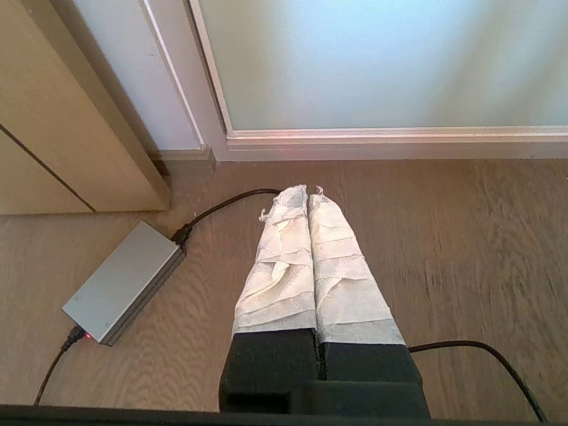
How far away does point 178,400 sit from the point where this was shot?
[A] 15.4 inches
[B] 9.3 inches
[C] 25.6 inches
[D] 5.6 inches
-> C
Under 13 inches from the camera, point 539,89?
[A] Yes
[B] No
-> B
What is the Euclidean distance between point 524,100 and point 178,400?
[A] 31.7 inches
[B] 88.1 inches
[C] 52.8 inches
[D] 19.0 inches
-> A
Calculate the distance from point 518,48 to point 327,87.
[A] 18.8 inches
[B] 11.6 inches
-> B
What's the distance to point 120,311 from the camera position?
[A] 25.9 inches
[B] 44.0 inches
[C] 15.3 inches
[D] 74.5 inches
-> A
